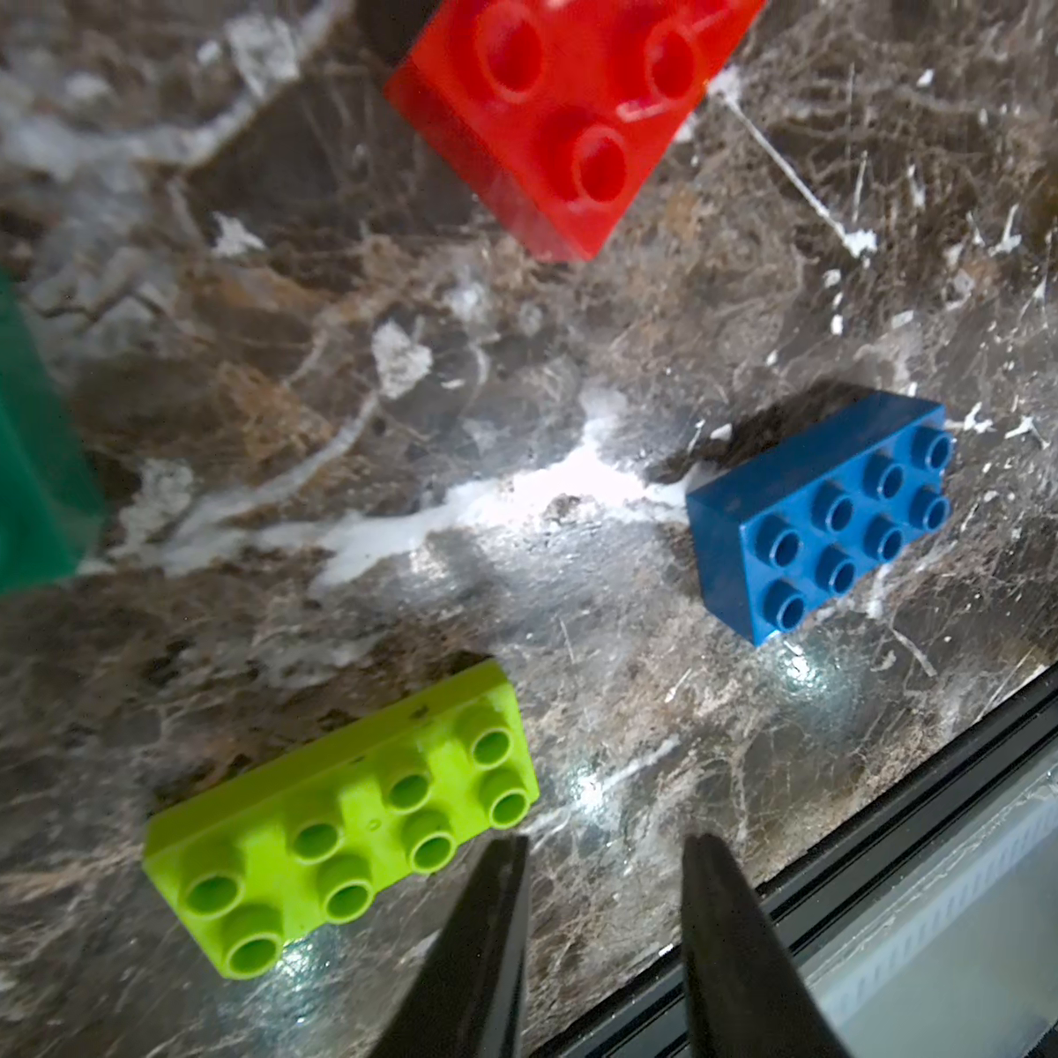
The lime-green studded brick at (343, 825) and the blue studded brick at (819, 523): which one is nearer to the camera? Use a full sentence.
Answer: Looking at the lime-green studded brick at (343, 825) and the blue studded brick at (819, 523), what sits nearer the lens is the lime-green studded brick.
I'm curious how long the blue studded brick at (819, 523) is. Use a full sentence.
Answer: At full length, the blue studded brick at (819, 523) measures close to 0.071m.
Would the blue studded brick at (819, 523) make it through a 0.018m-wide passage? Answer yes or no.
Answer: No.
